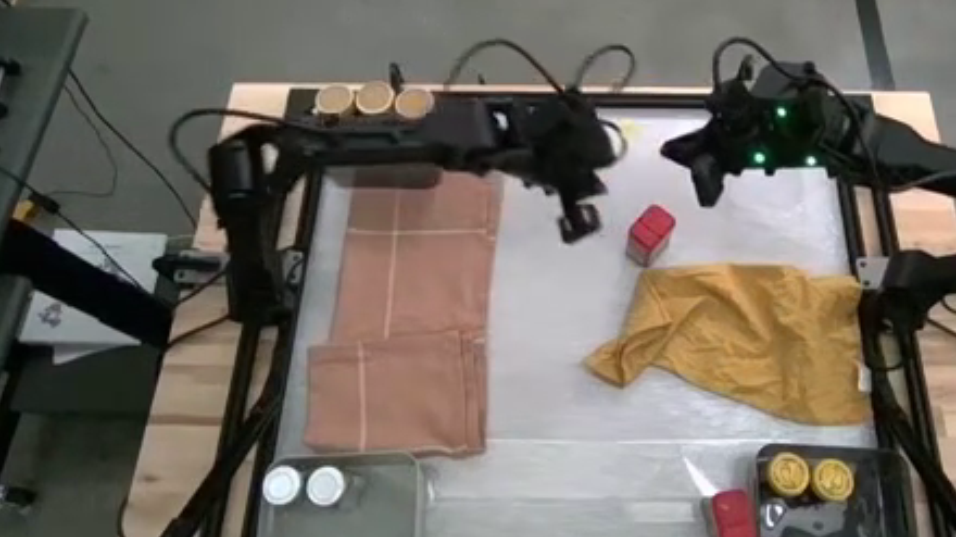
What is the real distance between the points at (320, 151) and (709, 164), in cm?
42.0
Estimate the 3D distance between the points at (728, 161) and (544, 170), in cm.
22.3
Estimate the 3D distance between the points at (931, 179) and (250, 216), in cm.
70.5
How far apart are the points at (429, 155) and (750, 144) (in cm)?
36.9
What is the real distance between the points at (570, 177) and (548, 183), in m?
0.029
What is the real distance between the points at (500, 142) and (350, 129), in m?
0.158
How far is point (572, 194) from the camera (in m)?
0.889
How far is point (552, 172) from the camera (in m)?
0.853
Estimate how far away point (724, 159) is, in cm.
83.4
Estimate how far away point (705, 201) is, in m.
0.802
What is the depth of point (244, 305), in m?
0.914
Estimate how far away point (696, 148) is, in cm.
82.8
